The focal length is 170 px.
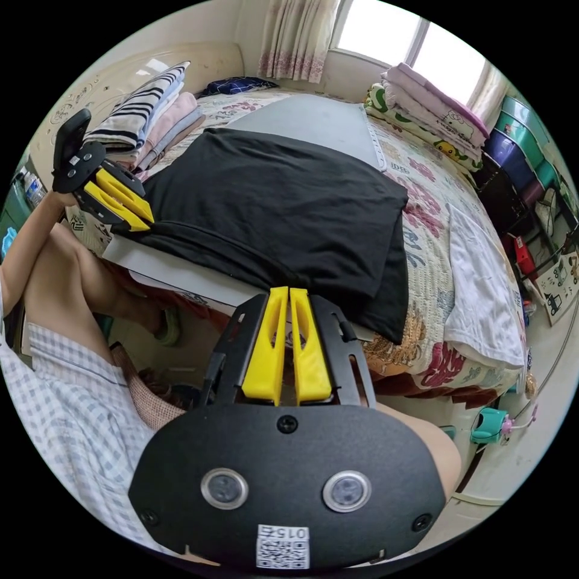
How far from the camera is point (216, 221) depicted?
0.183 metres

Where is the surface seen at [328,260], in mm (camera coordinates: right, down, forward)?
(43, -36, 178)

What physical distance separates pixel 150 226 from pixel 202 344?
0.483m

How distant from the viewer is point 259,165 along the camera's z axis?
0.224 m

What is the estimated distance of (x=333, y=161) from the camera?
24.5 centimetres

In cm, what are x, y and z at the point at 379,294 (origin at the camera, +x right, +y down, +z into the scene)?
(10.5, 0.0, 18.1)

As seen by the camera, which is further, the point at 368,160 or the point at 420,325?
the point at 368,160

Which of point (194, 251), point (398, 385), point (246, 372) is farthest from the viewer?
point (398, 385)

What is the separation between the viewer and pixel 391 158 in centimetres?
35.9

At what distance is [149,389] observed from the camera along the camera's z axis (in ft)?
0.785

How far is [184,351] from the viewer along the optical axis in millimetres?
535

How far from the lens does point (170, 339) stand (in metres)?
0.508

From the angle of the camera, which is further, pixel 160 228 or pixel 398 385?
pixel 398 385

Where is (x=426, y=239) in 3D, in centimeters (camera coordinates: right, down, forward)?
(27.4, -10.8, 26.0)

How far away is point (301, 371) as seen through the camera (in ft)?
0.217

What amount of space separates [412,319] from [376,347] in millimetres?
69

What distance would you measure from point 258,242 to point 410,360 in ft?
0.856

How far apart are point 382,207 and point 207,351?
639mm

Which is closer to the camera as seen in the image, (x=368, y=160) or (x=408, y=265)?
(x=408, y=265)

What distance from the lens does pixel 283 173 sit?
22.2 centimetres

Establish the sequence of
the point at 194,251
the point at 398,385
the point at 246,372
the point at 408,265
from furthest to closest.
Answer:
the point at 398,385 > the point at 408,265 > the point at 194,251 > the point at 246,372

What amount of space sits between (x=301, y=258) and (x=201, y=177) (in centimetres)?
20.6

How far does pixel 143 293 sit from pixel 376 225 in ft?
2.103
